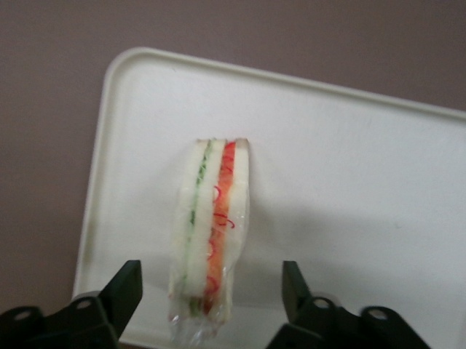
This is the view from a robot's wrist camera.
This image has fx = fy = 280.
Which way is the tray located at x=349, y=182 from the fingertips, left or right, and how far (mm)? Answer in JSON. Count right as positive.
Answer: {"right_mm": 115}
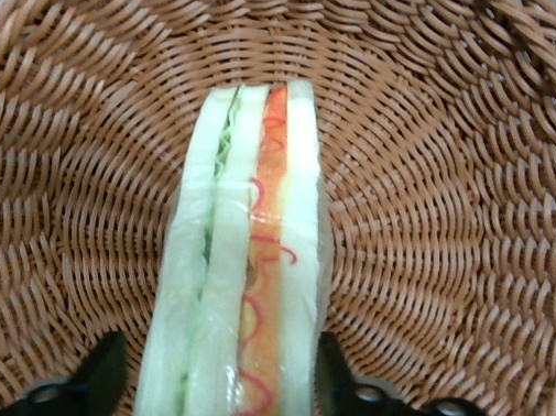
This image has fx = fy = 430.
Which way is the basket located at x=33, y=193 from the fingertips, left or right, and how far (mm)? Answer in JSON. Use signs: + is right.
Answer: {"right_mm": -97}
